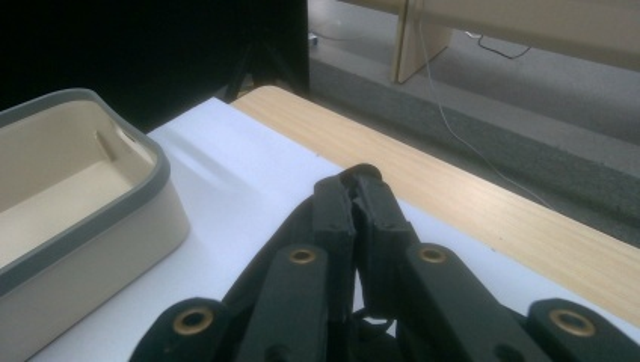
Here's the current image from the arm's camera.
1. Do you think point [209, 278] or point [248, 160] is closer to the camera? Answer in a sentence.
Point [209, 278] is closer.
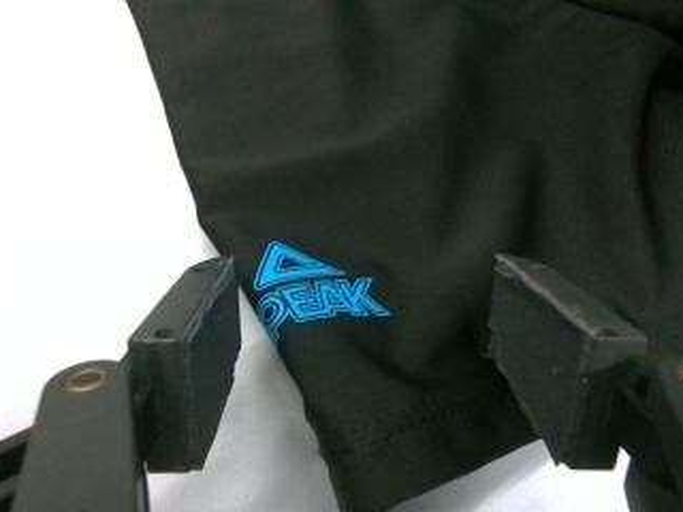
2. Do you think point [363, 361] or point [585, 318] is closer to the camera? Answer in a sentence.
Point [585, 318] is closer.
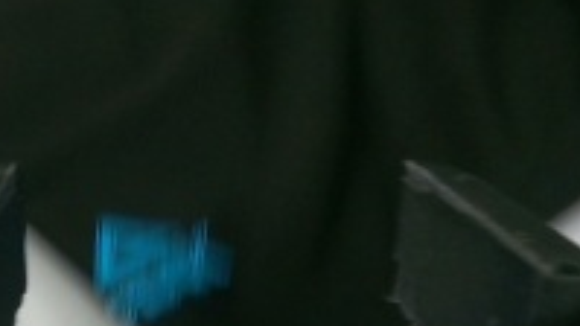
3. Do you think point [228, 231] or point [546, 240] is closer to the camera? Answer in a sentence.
Point [546, 240] is closer.
